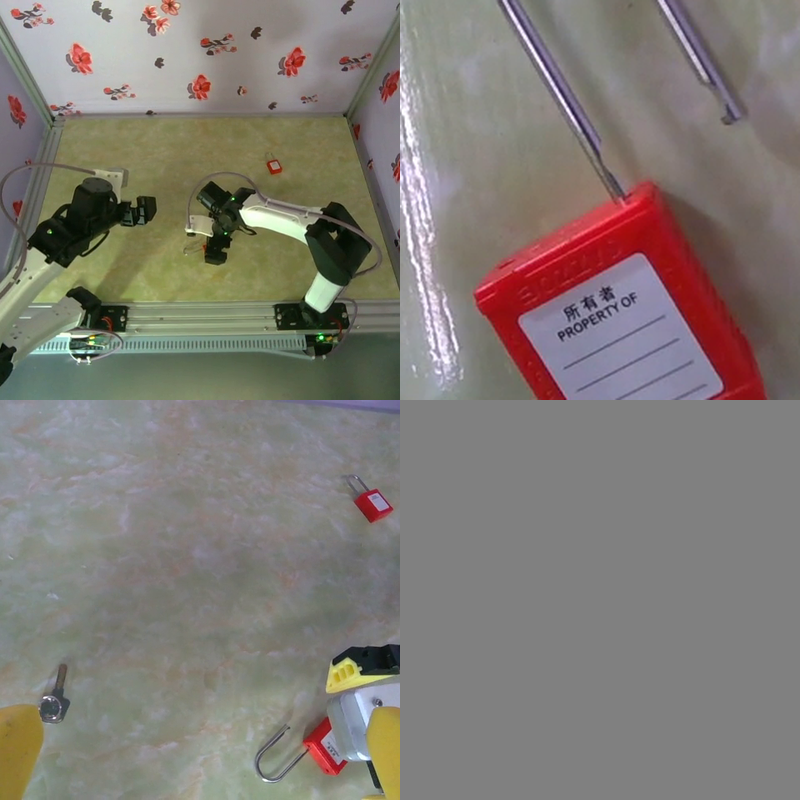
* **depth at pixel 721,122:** 12.4 cm.
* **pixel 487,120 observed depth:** 12.9 cm.
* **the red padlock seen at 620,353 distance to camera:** 11.7 cm.
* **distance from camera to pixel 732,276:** 13.2 cm.
